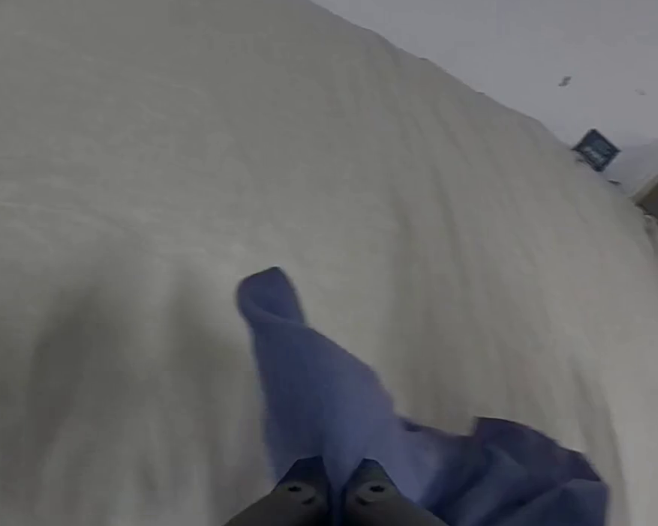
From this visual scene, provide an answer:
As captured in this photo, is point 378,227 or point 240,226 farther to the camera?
point 378,227

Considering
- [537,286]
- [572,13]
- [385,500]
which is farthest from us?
[572,13]

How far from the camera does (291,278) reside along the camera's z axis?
355 millimetres

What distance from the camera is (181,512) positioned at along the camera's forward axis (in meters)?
0.208

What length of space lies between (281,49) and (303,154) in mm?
271

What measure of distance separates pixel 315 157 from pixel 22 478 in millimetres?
411

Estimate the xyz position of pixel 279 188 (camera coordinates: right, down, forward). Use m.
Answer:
(-0.049, -0.074, 0.414)

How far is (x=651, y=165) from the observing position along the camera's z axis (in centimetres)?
132.1

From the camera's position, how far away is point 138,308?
27.2 centimetres

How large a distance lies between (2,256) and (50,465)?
0.145 metres

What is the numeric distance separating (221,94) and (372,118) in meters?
0.238

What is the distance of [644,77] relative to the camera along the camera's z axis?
3.525 feet

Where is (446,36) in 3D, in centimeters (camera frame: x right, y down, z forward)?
(32.4, -63.6, 105.5)

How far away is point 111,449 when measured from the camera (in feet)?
0.691

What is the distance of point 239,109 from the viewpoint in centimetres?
46.3

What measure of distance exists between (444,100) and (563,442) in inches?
27.99

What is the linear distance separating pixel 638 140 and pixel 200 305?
1.627 meters

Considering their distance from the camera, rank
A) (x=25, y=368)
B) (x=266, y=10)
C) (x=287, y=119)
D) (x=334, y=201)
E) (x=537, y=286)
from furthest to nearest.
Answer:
(x=266, y=10) → (x=537, y=286) → (x=287, y=119) → (x=334, y=201) → (x=25, y=368)

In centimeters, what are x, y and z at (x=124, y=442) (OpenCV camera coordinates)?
(-12.0, 10.4, 21.7)

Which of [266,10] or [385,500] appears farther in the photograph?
[266,10]

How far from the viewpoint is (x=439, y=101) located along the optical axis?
0.836m

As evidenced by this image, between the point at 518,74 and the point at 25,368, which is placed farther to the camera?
the point at 518,74

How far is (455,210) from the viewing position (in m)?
0.562
